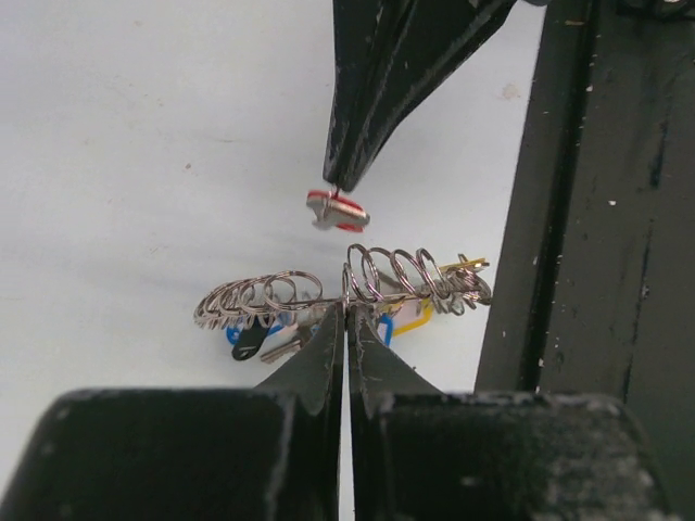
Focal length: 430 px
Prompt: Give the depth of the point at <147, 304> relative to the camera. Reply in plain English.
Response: The camera is 32 cm from the point at <147, 304>.

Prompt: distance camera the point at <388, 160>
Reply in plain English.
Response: I'd say 33 cm.

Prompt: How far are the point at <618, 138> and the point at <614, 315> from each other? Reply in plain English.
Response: Roughly 13 cm.

